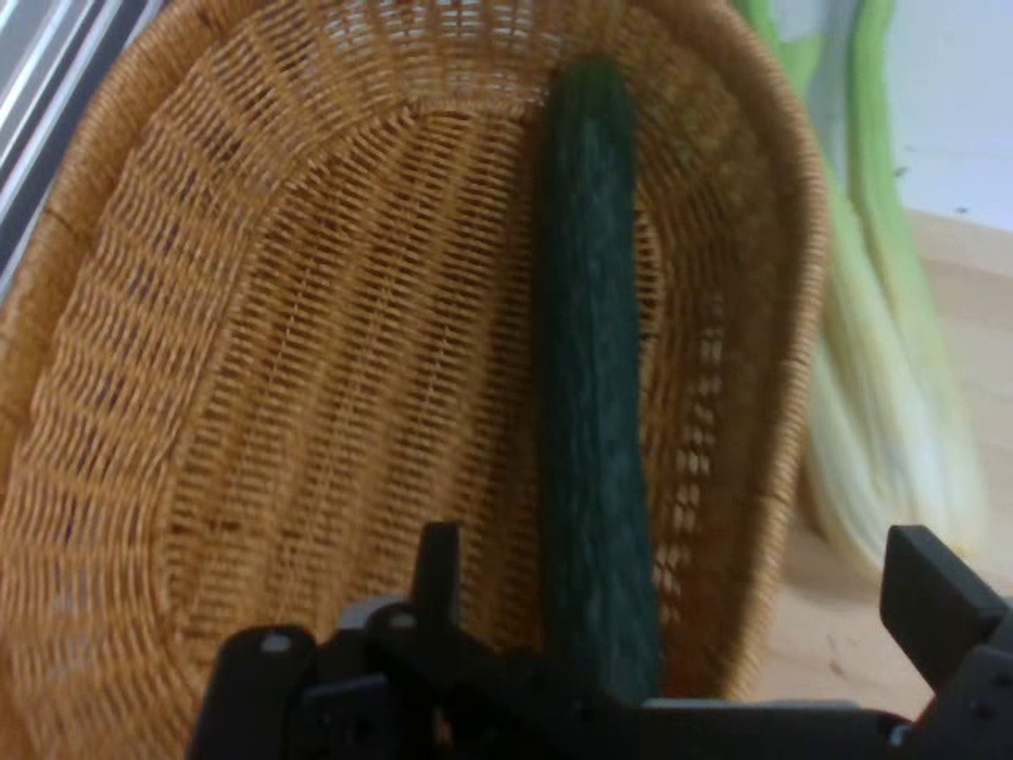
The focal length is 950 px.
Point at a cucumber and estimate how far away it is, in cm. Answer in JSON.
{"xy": [594, 396], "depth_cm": 33.5}
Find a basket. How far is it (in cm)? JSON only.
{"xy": [238, 412], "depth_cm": 37.9}
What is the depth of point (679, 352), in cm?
37.7
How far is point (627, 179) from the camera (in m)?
0.378
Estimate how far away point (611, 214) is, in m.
0.366
